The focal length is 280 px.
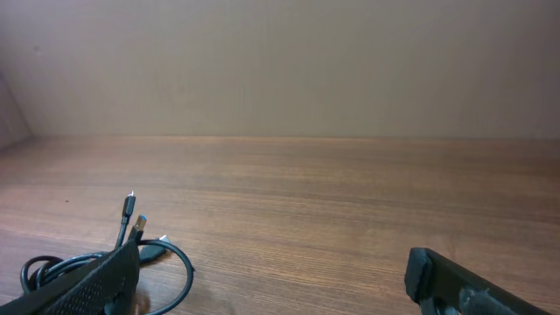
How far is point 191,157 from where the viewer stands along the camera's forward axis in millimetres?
613

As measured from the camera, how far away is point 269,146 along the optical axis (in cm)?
62.1

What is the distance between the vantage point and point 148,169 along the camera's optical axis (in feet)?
1.913

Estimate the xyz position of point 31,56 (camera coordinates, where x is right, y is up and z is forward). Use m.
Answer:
(-0.663, 0.270, 0.757)

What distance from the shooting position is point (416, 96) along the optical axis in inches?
21.42

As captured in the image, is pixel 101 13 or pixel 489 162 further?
pixel 101 13

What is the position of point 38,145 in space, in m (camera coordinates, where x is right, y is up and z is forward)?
(-0.678, 0.032, 0.799)

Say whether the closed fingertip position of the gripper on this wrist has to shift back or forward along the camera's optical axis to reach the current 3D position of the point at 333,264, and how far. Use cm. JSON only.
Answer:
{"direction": "forward", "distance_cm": 22.2}

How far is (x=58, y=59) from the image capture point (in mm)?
738

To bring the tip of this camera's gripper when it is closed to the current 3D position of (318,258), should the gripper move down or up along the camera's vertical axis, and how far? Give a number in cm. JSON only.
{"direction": "down", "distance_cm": 8.2}

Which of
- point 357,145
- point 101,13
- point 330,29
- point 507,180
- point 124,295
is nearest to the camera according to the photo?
point 124,295

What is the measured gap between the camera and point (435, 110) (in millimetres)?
547

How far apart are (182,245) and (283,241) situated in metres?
0.132

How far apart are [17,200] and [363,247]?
2.029 ft

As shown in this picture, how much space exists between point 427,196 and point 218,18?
0.508m

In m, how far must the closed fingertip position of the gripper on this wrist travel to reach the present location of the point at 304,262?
0.246

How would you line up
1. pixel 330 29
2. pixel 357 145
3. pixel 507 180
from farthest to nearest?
pixel 357 145, pixel 330 29, pixel 507 180

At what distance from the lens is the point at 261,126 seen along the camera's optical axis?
2.188 ft

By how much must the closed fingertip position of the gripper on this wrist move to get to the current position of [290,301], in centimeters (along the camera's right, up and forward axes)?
(1.3, -10.9, 18.6)

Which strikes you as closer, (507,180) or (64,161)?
(507,180)

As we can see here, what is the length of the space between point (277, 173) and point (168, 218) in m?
0.196

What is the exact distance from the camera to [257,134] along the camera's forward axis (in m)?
0.679

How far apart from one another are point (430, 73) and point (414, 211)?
28.2 centimetres

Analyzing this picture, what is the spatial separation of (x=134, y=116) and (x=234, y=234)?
0.543m

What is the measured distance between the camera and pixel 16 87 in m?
0.827

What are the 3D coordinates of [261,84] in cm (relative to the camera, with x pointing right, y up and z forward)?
(-3.5, 15.8, 61.8)
